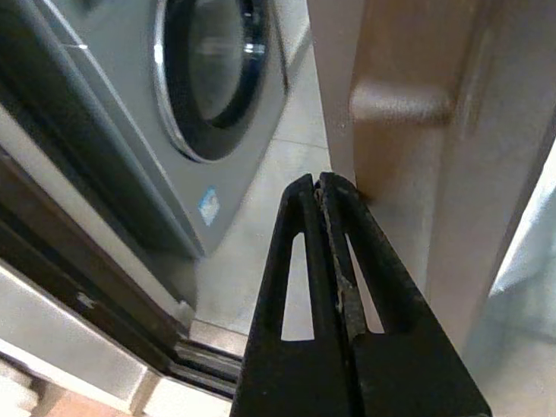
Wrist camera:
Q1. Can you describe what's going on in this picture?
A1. A black gripper reaches in from the bottom of the view, close to a shiny brown panel on the right. Behind it, a grey front-loading washing machine with a dark round door stands on a light tiled floor. A dark frame or track runs along the lower left, and the whole view is tilted.

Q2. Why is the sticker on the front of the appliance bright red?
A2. The sticker isn't red; it's light blue and white.

Q3. Need depth of point (x=134, y=21) from the camera. Give it in centimeters. No need to be exact.
A3. 83 centimeters.

Q4. Range to the silver-grey washing machine at (x=163, y=83), in centimeters? No need to be exact.
A4. 88 centimeters.

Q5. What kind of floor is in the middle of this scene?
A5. It's a pale tiled floor with thin lines between the tiles.

